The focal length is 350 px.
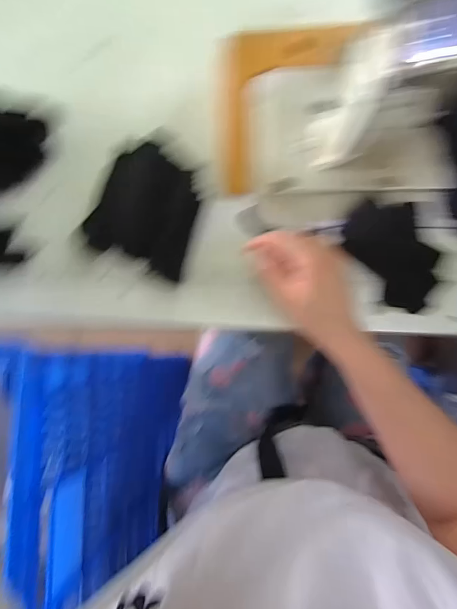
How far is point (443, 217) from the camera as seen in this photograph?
384 millimetres

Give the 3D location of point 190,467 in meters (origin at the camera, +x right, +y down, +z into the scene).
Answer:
(-0.055, 0.237, 0.516)

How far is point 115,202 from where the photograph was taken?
1.360ft

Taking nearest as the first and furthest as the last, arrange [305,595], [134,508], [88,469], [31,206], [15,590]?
[305,595] → [15,590] → [31,206] → [88,469] → [134,508]

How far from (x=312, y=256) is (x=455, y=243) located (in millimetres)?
168

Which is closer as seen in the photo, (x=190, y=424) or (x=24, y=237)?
(x=24, y=237)

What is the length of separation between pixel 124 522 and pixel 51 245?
478mm

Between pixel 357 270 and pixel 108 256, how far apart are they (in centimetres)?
28.5

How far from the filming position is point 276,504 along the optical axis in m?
0.303

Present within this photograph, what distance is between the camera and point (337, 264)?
0.380 metres

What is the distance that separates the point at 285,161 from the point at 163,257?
0.176 meters

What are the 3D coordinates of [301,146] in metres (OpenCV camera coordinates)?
(0.081, -0.175, 0.394)

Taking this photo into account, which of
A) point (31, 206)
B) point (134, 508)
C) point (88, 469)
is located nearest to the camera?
point (31, 206)

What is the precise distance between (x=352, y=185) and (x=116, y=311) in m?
0.308

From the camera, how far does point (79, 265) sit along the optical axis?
432mm

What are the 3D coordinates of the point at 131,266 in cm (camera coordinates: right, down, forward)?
(-11.5, -4.5, 41.9)

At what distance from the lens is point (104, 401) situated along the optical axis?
562 mm

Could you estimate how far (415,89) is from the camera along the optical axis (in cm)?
24.1

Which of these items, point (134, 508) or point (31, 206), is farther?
point (134, 508)

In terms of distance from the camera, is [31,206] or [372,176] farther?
[31,206]

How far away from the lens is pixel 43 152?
45.0 centimetres

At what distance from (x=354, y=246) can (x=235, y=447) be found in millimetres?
328

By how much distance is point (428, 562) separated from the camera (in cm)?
23.7
